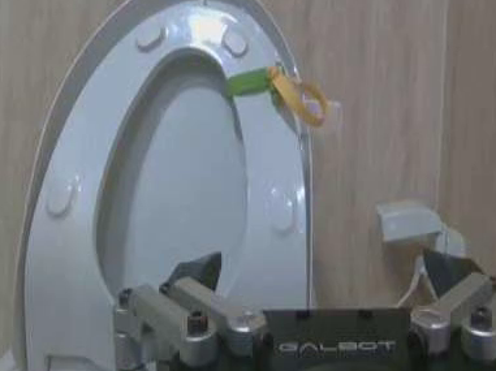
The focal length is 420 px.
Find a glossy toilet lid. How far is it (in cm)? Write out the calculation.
Location: (158, 171)
Edge pixels: (31, 181), (309, 181)
Apparent span = 309 - 31 = 278 px
Physical span ≈ 37.7 cm
Depth = focal length · physical span / apparent span = 420 · 37.7 / 278 = 57.0 cm
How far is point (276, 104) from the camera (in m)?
0.592
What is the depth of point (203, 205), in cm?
61.3
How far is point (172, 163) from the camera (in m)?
0.625
